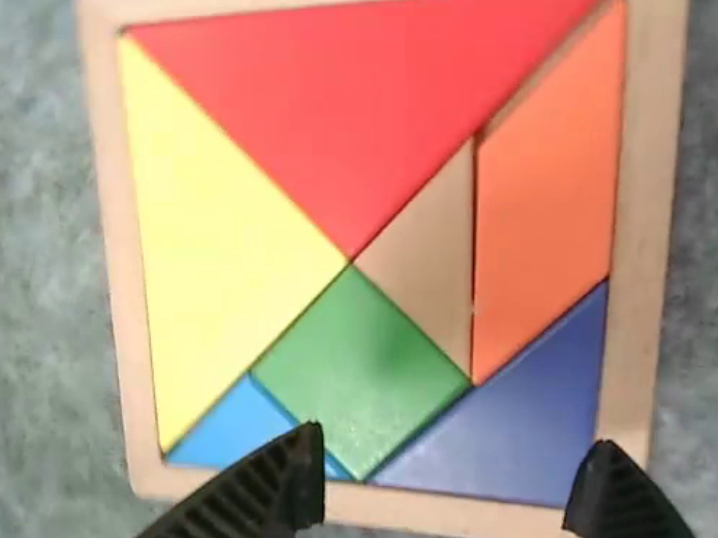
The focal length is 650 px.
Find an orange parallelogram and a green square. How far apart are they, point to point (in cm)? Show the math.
Orange parallelogram: at (547, 212), depth ≈ 13.1 cm
Green square: at (361, 369), depth ≈ 15.1 cm
Gap across the image ≈ 4.9 cm
Depth gap = 15.1 - 13.1 = 2.0 cm
Distance = sqrt(gap across the image^2 + depth gap^2) = sqrt(4.9^2 + 2.0^2) = 5.3 cm
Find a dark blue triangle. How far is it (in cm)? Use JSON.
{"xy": [517, 429], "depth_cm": 14.4}
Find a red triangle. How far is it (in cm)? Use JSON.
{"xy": [373, 94], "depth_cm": 13.6}
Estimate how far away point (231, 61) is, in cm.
14.5
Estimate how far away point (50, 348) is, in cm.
18.4
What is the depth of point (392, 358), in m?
0.149
